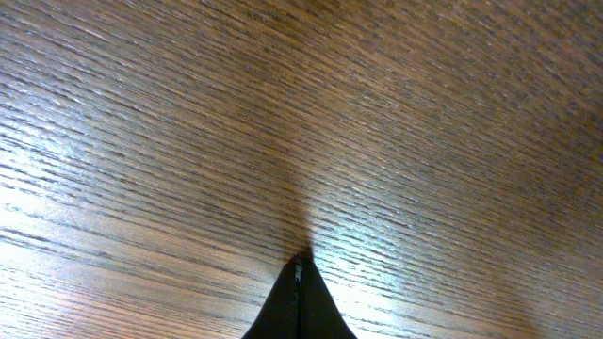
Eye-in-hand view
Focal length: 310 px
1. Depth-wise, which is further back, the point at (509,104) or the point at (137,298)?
The point at (137,298).
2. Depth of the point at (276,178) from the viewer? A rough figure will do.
3 in.
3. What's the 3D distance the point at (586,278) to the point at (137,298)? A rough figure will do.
6 in.
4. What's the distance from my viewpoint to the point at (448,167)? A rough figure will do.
3 in.
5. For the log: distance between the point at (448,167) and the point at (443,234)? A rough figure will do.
1 in.
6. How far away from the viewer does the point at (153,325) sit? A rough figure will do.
4 in.
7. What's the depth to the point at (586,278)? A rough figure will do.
4 in.
